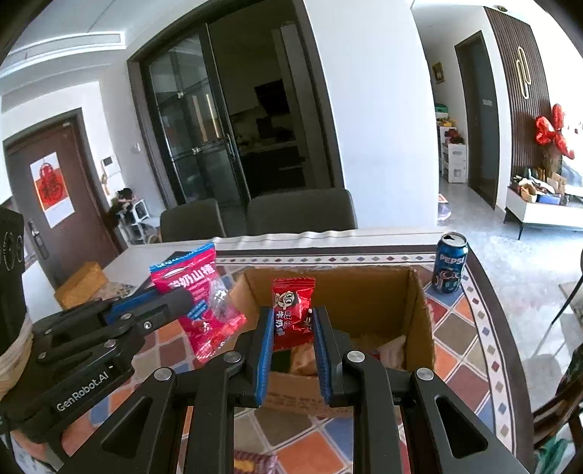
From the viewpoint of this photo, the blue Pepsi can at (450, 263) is 0.34 metres away.
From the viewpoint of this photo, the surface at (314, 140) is 1.46 metres away.
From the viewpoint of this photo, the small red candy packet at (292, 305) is 0.12 metres away.
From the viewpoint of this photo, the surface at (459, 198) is 2.31 metres away.
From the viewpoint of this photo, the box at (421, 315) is 0.21 metres away.
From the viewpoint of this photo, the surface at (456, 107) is 2.39 metres away.
